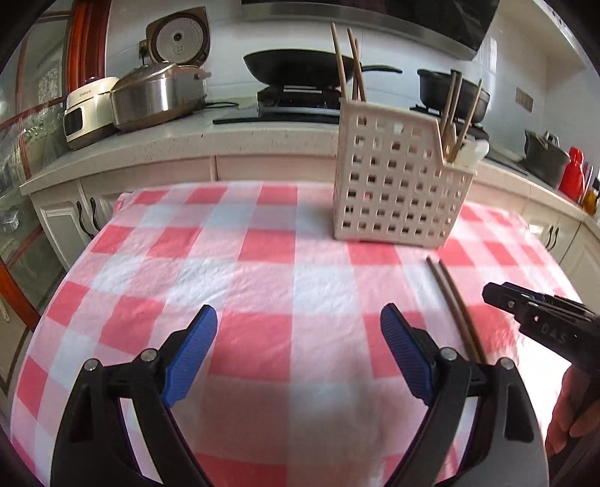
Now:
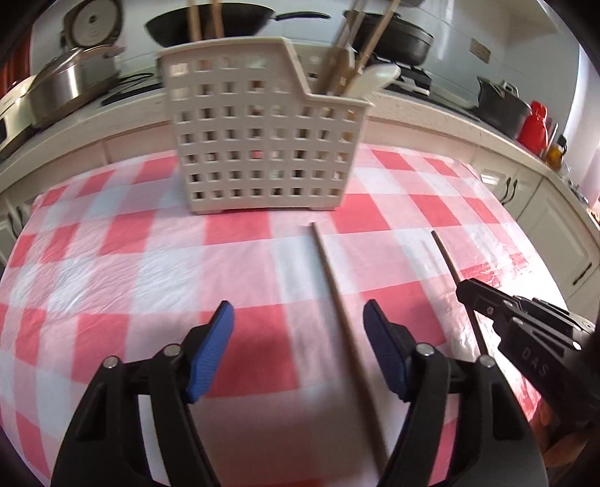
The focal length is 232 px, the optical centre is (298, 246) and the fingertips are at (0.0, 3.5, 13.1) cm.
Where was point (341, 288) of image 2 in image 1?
[457, 305]
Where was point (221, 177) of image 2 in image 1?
[370, 212]
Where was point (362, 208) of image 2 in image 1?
[455, 250]
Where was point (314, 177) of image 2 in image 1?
[433, 222]
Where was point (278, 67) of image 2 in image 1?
[429, 139]
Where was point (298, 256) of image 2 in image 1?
[424, 280]
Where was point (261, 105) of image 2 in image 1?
[413, 164]
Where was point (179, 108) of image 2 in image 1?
[355, 152]
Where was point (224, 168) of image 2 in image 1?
[374, 206]
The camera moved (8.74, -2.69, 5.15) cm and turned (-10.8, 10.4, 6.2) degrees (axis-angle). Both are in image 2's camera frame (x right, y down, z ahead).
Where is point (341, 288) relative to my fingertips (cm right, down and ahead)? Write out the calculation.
Same point in image 1: (457, 305)
Lens distortion: too large to triangulate
Depth by eye ~ 16.3 cm
Right of the camera = (x - centre x) * depth / focal length = (341 - 298) * 16.3 / 232 = 3.0 cm
Down from the camera = (y - centre y) * depth / focal length = (288 - 246) * 16.3 / 232 = 3.0 cm
From the fingertips = (right, down, depth) - fingertips = (3.0, 3.0, 16.3) - (0.0, 3.5, 13.1) = (3.0, -0.5, 3.2) cm
Between the fingers? no
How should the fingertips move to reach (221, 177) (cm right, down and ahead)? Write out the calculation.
Same point in image 1: (370, 212)
Lens distortion: too large to triangulate
Depth by eye ~ 17.3 cm
Right of the camera ~ -6.2 cm
Down from the camera ~ -5.6 cm
From the fingertips = (right, down, depth) - fingertips = (-6.2, -5.6, 17.3) - (0.0, 3.5, 13.1) = (-6.2, -9.1, 4.2) cm
Between the fingers? no
